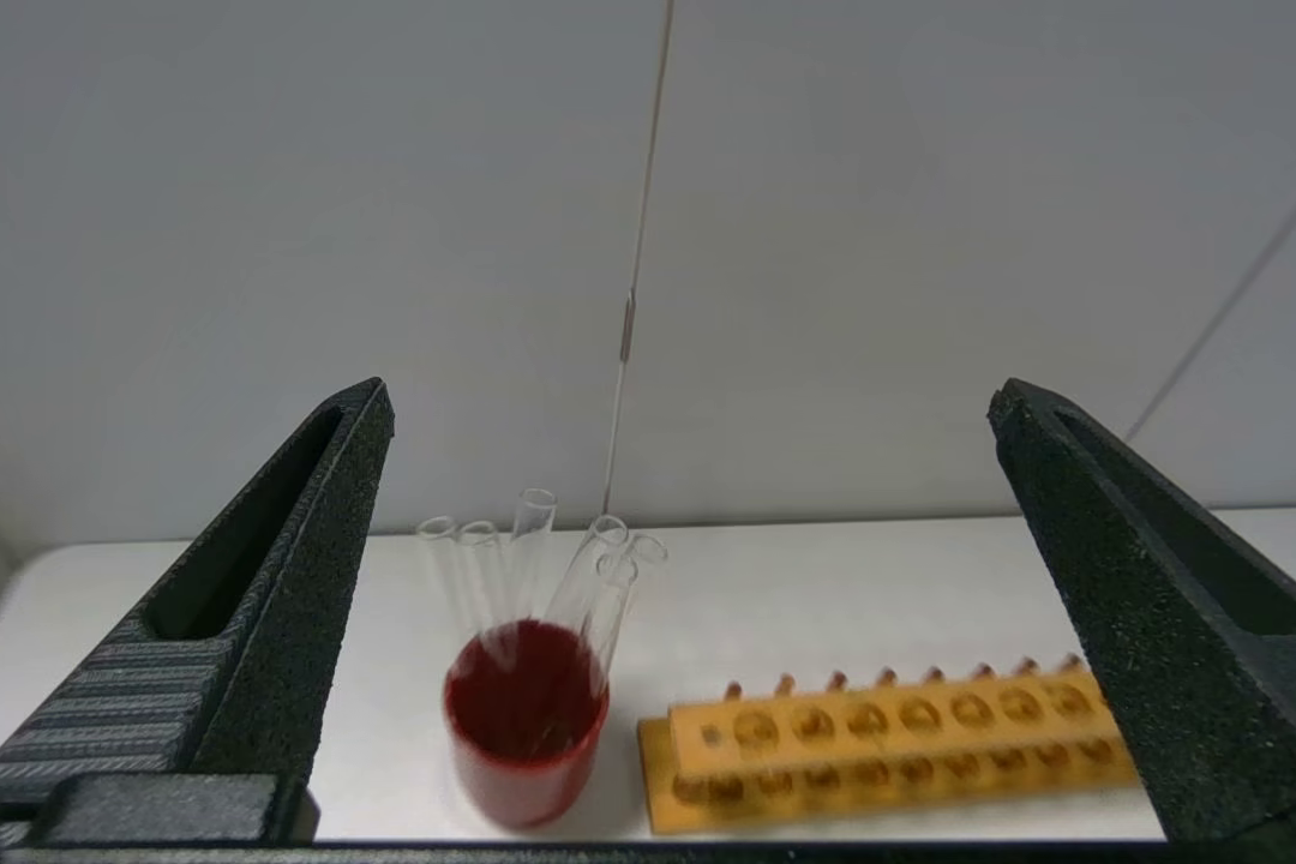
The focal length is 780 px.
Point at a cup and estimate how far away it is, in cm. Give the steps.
Position in the image: (523, 709)
Edges: (511, 624), (548, 820)
Apparent span = √((548 - 511)² + (820 - 624)²) = 199 px
Real span ≈ 10.4 cm
Distance from the camera = focal length · real span / apparent span = 780 · 10.4 / 199 = 40.8 cm
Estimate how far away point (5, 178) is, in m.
0.36
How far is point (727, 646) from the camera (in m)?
0.51
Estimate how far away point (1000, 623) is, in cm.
53.9
